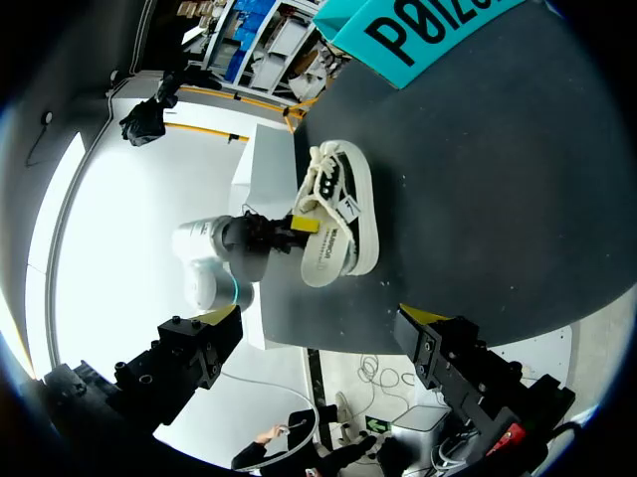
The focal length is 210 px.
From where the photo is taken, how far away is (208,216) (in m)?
1.559

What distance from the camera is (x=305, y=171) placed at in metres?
0.572

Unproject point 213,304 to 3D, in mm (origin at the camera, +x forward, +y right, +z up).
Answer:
(368, -213, -138)

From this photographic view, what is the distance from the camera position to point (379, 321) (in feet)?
0.965

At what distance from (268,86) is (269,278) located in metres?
2.211

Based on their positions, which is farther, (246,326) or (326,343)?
(246,326)

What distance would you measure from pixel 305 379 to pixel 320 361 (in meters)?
0.232

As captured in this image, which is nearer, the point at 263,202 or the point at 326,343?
the point at 326,343

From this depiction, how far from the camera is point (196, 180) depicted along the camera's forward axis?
1556mm

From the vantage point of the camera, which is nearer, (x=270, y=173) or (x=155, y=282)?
(x=270, y=173)

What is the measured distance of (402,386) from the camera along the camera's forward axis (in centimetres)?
93.5

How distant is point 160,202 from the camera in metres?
1.347

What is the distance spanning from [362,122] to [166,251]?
1.595 meters

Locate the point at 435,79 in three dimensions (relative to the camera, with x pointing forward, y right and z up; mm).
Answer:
(227, 184, 249)

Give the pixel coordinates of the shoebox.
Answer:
(428, 24)

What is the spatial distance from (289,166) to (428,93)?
0.454m

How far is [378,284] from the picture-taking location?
0.308 metres

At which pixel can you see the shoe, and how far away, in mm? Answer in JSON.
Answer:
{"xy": [338, 224], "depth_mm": 298}

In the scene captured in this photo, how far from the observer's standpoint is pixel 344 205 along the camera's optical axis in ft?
1.010
